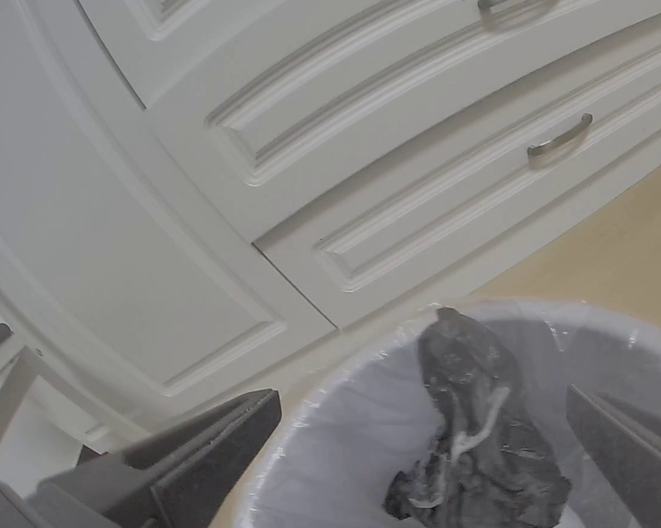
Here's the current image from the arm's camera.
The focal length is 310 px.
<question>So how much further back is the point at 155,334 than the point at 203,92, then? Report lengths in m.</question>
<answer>Around 0.183 metres.</answer>
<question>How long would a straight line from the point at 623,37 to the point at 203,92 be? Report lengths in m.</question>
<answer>Around 0.506 metres.</answer>
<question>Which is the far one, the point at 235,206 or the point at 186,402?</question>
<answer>The point at 186,402.</answer>
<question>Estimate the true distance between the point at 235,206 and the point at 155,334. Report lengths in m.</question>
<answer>Around 0.263 metres.</answer>
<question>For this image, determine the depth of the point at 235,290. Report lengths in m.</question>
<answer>Around 0.420 metres.</answer>
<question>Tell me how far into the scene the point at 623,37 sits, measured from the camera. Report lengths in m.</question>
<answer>Around 0.216 metres.</answer>
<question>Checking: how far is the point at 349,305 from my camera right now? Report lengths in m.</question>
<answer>Around 0.437 metres.</answer>
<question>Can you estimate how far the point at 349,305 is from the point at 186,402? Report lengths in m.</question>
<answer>Around 0.373 metres.</answer>
